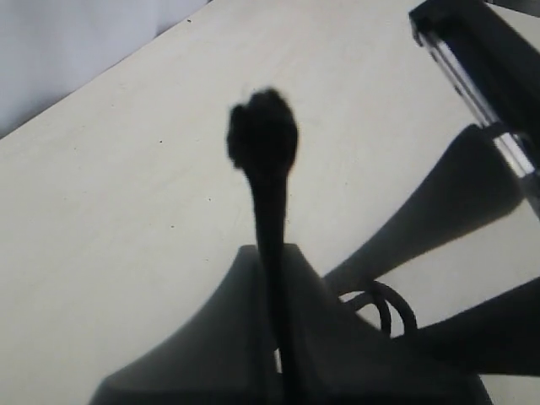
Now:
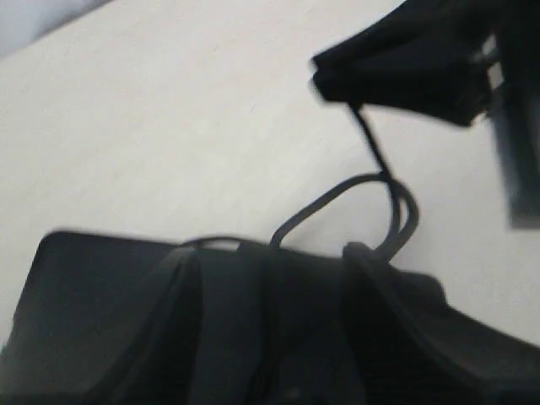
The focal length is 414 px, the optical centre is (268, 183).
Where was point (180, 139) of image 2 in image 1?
[140, 250]
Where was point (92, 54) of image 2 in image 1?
[28, 178]
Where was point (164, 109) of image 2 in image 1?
[117, 220]
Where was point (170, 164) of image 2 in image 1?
[132, 281]
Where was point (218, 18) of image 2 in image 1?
[164, 118]
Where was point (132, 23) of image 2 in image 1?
[70, 138]
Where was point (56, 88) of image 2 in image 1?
out of view
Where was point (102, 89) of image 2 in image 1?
[42, 214]
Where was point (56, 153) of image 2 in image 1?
out of view
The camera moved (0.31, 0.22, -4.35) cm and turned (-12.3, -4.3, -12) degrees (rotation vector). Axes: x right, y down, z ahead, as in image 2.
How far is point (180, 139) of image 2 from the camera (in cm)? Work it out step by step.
In image 1: (140, 250)
Lens distortion: small
With the camera's turn undone = (140, 250) rotated by (12.3, 4.3, 12) degrees = (172, 137)
Parallax in x = 172 − 180 = -8 px, too small to triangulate
Estimated depth ≈ 38.3 cm
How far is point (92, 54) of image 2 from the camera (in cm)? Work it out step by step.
In image 1: (28, 178)
Lens distortion: small
With the camera's turn undone = (28, 178) rotated by (12.3, 4.3, 12) degrees = (75, 43)
Parallax in x = 75 − 92 = -17 px
Pixels from centre = 75 − 268 = -193 px
Depth = (focal length × move right − pixels from centre × move ahead) ÷ parallax = (414 × 0.31 − (-193) × (-4.35)) ÷ (-17) = (128.34 − 839.55) ÷ (-17) = -711.21 ÷ (-17) = 41.8 cm
